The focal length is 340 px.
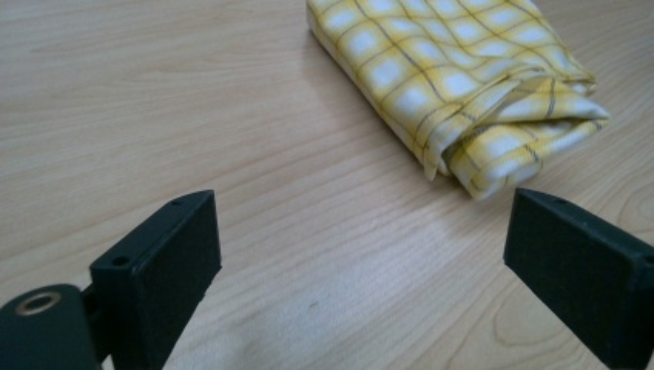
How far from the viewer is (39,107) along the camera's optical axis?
0.645 feet

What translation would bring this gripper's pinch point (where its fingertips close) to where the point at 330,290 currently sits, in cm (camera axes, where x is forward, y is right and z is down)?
(3.2, -0.8, 3.8)

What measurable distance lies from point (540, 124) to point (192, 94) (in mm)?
199

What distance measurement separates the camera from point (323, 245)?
0.157 meters

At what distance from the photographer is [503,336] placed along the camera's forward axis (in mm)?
138

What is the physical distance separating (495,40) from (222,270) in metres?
0.223

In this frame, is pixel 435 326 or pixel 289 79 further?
pixel 289 79

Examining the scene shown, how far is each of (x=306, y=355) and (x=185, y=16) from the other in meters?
0.265

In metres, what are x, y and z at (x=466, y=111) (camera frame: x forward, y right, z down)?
(0.158, 0.066, -0.035)

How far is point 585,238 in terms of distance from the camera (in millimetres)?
68

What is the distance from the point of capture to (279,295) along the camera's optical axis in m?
0.142

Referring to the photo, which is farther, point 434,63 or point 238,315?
point 434,63

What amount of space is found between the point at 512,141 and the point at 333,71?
0.422ft

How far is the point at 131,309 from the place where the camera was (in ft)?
0.197

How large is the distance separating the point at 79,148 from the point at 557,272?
218mm

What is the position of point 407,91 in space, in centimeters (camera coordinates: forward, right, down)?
(17.5, 4.2, -4.9)

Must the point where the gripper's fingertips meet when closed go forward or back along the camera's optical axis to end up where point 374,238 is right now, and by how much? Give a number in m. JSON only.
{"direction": "forward", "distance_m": 0.048}

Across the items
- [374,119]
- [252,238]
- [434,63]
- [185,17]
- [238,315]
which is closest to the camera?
[238,315]

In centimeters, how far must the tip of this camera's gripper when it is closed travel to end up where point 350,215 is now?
5.5

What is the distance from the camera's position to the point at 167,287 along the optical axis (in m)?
0.068

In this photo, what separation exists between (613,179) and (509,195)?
69 millimetres

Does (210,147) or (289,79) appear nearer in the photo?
(210,147)

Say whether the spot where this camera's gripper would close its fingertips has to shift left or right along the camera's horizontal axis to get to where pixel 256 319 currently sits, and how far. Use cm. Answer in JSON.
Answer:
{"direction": "left", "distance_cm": 3.8}

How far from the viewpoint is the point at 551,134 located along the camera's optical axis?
0.161m

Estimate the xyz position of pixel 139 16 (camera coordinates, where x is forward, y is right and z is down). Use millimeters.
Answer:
(261, -148, -133)

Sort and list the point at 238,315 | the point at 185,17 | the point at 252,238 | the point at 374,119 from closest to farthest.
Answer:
the point at 238,315, the point at 252,238, the point at 374,119, the point at 185,17

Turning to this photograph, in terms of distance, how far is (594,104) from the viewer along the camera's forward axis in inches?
6.25
